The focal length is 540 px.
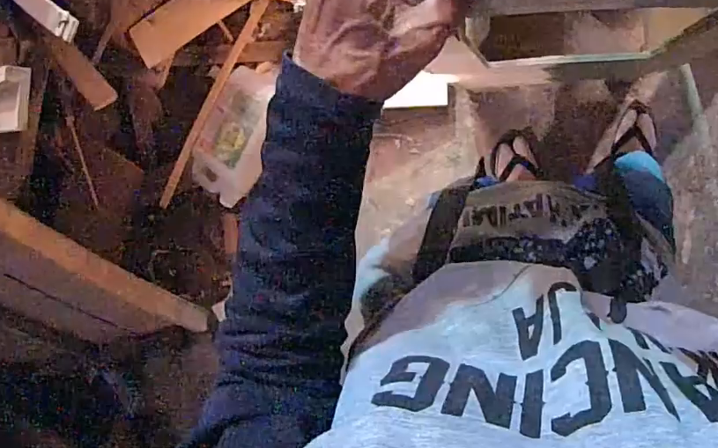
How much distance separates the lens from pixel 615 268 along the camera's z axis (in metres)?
0.373

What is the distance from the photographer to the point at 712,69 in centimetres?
101.6

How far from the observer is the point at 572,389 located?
23.2 cm

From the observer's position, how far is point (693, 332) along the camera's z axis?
0.302 meters

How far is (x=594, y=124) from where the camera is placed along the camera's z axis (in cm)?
114.1

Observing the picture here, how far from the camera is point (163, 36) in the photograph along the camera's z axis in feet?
3.974

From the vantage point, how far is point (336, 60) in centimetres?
25.7

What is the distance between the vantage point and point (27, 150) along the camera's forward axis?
4.546 ft

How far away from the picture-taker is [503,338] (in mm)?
300
